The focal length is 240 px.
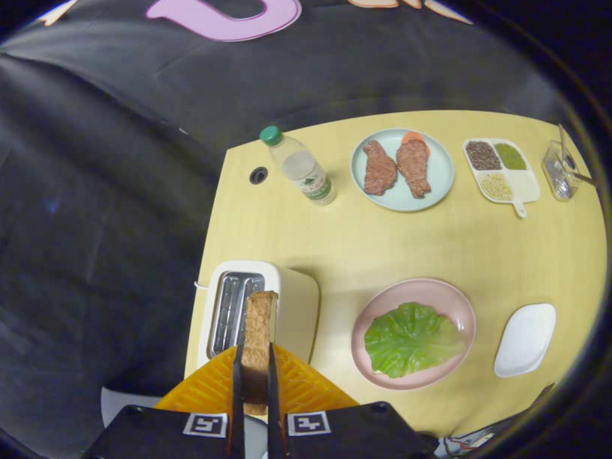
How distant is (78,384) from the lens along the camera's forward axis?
0.34 meters

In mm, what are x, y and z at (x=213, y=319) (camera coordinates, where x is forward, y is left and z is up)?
(310, 130, -147)

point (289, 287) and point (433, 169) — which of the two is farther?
point (433, 169)

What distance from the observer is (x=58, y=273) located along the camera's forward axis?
0.38 metres

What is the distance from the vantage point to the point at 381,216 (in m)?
0.45

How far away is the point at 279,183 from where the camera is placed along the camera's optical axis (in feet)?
1.93

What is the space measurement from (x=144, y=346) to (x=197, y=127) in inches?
34.03

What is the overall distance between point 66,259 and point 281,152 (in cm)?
62.1

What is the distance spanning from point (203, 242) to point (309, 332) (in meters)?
0.61

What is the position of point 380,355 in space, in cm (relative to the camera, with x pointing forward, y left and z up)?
(33.2, -13.0, -22.4)

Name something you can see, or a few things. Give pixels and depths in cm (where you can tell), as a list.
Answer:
- tabletop [409,235]: 41.8 cm
- toaster [297,302]: 33.8 cm
- white tray [525,339]
- pink plate [450,291]: 32.9 cm
- greens [411,338]: 32.4 cm

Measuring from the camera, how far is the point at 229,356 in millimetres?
115

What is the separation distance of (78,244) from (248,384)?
26.19 inches

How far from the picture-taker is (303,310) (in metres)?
0.36

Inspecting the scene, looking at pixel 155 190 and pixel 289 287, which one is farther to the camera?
pixel 155 190

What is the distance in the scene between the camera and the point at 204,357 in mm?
290

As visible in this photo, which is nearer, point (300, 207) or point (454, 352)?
point (454, 352)

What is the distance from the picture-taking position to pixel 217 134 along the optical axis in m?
0.71
